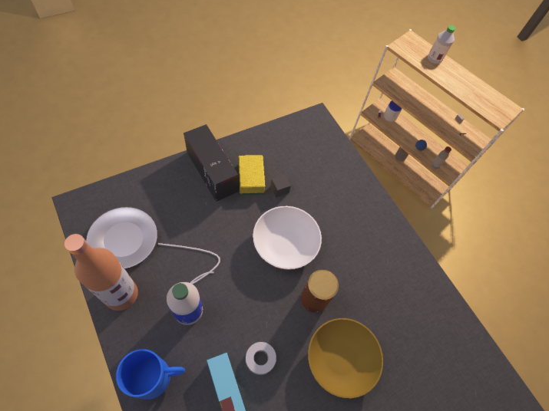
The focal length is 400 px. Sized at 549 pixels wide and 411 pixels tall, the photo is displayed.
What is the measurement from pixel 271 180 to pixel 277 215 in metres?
0.103

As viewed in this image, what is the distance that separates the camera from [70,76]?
244.6 centimetres

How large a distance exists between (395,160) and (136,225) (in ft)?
5.629

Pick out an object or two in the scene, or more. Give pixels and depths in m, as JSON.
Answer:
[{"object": "can", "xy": [319, 290], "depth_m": 0.843}, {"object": "bowl", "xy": [287, 237], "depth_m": 1.026}, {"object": "bottle", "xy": [102, 274], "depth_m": 0.740}, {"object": "plate", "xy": [124, 235], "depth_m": 0.993}]

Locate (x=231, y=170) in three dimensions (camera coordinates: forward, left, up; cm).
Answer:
(101.1, 10.7, 8.7)

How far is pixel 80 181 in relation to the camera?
2113mm

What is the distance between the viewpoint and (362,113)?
7.188 feet

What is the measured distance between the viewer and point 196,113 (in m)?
2.395

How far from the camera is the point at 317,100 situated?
8.277 feet

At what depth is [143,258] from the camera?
0.956m

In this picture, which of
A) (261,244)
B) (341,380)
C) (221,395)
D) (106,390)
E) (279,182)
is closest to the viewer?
(221,395)

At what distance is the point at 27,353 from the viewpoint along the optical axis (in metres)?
1.700

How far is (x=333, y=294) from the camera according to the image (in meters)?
0.843

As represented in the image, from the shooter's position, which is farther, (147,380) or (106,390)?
(106,390)

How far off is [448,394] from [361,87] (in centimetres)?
210.7

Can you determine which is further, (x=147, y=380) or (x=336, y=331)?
(x=336, y=331)

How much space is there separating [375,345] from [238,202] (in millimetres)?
486

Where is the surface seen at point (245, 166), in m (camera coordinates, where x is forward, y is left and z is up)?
(1.076, 0.077, 0.105)
